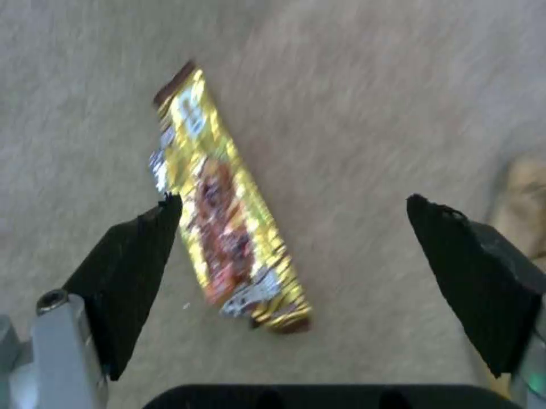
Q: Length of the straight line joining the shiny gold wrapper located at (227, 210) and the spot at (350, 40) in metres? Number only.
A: 0.191
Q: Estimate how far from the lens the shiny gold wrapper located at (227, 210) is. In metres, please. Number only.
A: 0.253
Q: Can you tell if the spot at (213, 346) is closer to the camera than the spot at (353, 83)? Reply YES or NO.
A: YES
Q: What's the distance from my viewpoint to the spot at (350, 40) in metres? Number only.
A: 0.300
